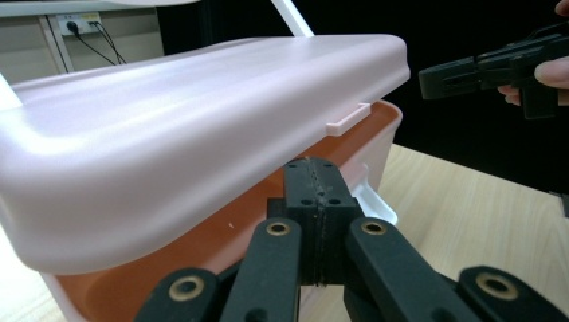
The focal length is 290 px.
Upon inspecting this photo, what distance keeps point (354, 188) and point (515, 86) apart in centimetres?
15.8

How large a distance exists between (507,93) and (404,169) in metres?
0.163

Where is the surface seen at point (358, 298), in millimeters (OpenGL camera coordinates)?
(18, -32, -68)

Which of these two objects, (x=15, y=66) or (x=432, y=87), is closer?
(x=432, y=87)

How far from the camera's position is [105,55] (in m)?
1.372

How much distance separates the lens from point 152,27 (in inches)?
58.08

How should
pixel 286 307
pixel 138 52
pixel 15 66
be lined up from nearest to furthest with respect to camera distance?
pixel 286 307
pixel 15 66
pixel 138 52

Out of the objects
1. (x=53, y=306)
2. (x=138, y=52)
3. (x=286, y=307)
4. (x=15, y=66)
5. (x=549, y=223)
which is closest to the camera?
(x=286, y=307)

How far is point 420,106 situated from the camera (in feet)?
2.500

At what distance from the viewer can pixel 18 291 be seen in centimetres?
22.0

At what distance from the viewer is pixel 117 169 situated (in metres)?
0.067

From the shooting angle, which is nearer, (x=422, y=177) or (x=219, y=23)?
(x=422, y=177)

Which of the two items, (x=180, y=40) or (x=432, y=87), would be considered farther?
(x=180, y=40)

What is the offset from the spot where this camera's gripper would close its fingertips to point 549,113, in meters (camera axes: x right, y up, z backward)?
(0.177, 0.041, -0.091)

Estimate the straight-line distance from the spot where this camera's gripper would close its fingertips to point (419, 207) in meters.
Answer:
0.249

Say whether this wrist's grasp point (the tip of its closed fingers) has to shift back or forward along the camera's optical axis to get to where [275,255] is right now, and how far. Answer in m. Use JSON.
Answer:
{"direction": "back", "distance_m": 0.054}

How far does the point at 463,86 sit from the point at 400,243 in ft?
0.719

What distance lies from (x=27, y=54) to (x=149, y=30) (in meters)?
0.518

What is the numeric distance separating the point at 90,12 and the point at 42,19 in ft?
0.595

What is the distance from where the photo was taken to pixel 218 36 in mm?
1273

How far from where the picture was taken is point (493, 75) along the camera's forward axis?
21.8cm

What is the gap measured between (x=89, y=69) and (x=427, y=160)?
5.008 feet

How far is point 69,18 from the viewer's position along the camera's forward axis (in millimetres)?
1233

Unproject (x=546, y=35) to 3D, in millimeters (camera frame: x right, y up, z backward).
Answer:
(197, 94, -217)

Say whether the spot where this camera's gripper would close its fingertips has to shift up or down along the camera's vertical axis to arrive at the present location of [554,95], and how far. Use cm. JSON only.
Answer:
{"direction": "up", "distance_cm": 5.3}

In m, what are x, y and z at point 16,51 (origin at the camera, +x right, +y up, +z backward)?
(-1.065, 0.436, -1.152)

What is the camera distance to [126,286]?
0.217 m
